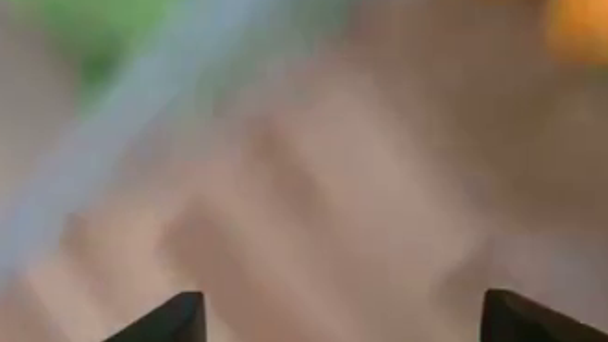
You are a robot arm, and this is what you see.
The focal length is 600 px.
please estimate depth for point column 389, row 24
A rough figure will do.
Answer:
26 centimeters
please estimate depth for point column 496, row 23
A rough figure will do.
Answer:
25 centimeters
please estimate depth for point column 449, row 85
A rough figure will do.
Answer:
26 centimeters
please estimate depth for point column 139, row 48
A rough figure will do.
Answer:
29 centimeters
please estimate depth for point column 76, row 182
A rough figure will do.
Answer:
32 centimeters
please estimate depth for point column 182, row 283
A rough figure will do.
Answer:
31 centimeters
